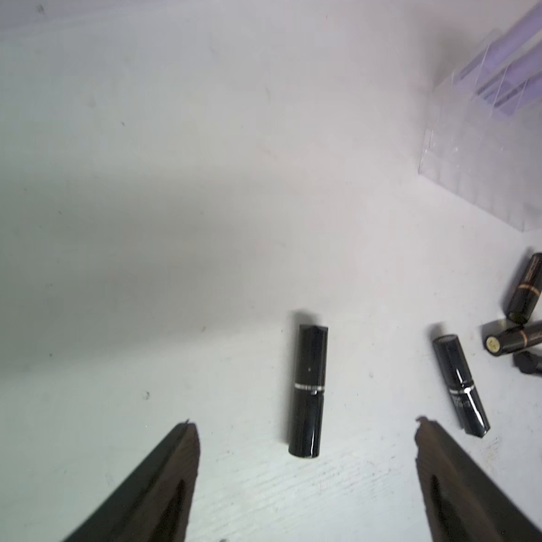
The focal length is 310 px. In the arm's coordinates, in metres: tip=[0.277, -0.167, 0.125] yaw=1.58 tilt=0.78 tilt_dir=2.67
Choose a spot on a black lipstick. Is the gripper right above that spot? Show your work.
Black lipstick: at (313, 335)
Going straight down, the gripper lands at: (233, 379)
Offset right in the image: about 0.048 m
Offset up in the image: about 0.026 m
Image right, in the arm's axes = (cos(yaw), sin(yaw)) = (cos(1.58), sin(1.58)) = (-0.009, 1.000)
Image up, in the arm's axes = (-sin(yaw), cos(yaw)) = (-1.000, -0.009)
Move = offset right * image right + offset up * image up = 0.048 * (-0.009, 1.000) + 0.026 * (-1.000, -0.009) = (-0.026, 0.048) m
Target = tip + move = (0.277, -0.167) + (-0.026, 0.048) = (0.251, -0.119) m
Length of the move = sqrt((-0.026)^2 + 0.048^2) = 0.055 m
Lined up (within 0.02 m)? 0.055 >= 0.02, so no
